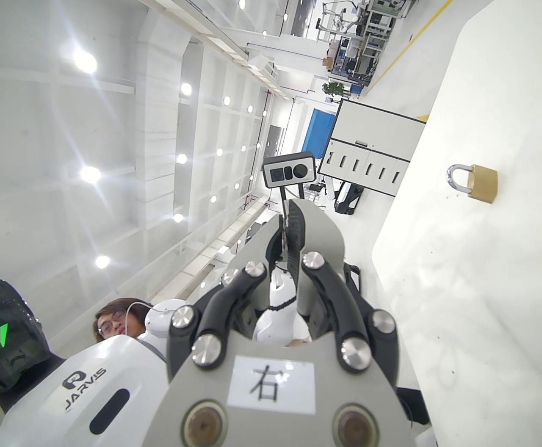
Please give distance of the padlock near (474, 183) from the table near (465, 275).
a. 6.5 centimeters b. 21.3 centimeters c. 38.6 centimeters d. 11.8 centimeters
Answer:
d. 11.8 centimeters
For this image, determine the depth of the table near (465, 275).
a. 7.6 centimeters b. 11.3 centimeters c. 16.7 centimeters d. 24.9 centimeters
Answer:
d. 24.9 centimeters
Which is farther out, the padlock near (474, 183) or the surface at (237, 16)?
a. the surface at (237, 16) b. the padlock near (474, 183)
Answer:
a. the surface at (237, 16)
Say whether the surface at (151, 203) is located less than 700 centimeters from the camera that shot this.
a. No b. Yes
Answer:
b. Yes
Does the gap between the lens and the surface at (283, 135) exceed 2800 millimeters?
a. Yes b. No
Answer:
a. Yes
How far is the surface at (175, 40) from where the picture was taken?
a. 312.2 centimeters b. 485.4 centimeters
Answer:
a. 312.2 centimeters
